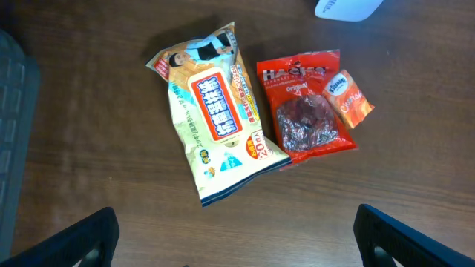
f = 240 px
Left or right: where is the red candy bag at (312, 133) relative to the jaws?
right
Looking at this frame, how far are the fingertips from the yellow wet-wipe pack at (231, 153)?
23.4cm
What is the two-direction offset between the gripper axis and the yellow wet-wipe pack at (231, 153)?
left by 0.8cm, down by 9.6cm
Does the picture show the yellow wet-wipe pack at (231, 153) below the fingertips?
no
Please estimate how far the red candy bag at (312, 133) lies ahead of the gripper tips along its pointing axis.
22.3cm
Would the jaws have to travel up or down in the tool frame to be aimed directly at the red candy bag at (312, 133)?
down
